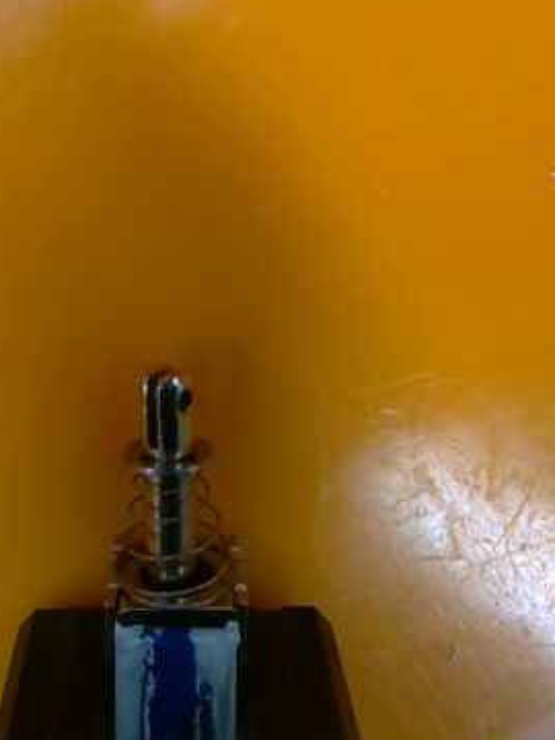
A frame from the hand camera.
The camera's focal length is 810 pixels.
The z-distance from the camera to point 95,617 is 10 centimetres.
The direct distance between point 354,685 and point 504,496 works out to 3 centimetres.
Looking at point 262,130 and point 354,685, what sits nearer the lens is point 262,130.
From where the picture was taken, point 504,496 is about 11 centimetres away.
